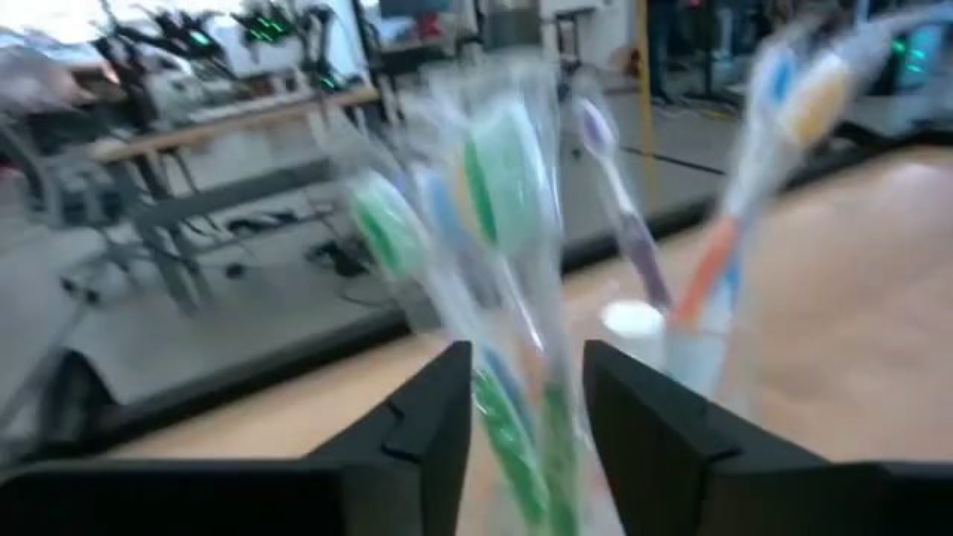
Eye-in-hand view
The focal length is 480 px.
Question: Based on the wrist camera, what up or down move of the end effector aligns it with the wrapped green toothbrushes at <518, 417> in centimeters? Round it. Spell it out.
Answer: down three centimetres

